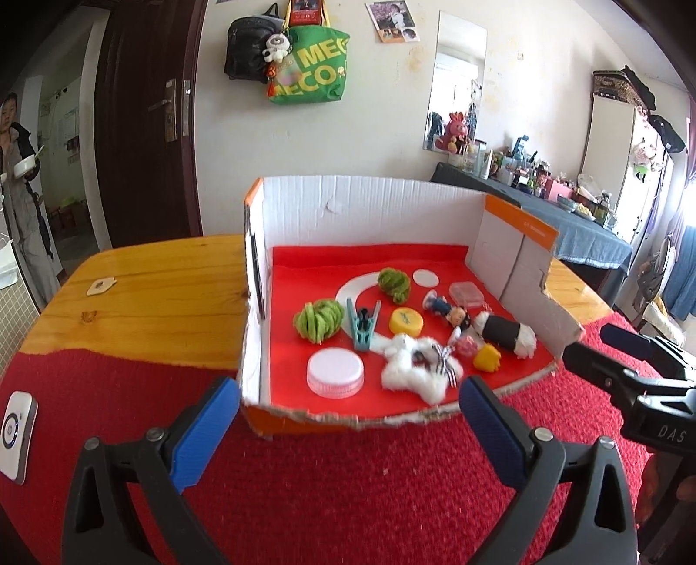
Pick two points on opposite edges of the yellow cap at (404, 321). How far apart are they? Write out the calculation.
Real size: about 2.6 cm
Opposite edges: (390, 319), (423, 324)
Apparent size = sqrt((423 - 390)^2 + (324 - 319)^2) = 33 px
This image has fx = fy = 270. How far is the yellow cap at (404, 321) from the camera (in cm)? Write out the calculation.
Depth = focal length * real size / apparent size = 270 * 2.6 / 33 = 21.3 cm
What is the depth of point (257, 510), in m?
0.098
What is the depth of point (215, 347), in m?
0.185
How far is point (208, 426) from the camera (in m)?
0.074
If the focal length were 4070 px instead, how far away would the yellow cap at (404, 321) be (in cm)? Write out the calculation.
Depth = focal length * real size / apparent size = 4070 * 2.6 / 33 = 320.7 cm
